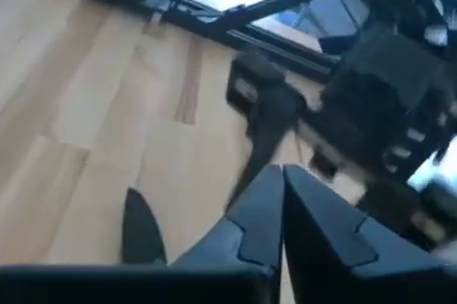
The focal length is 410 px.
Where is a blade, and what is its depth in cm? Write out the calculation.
Location: (142, 240)
Endpoints: (123, 226), (158, 226)
Size in the image = 158 - 123 = 35 px
True size ≈ 2.6 cm
Depth = focal length · true size / size in the image = 410 · 2.6 / 35 = 30.5 cm
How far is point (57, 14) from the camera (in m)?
0.486
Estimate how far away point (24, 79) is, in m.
0.377
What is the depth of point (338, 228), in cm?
6.9
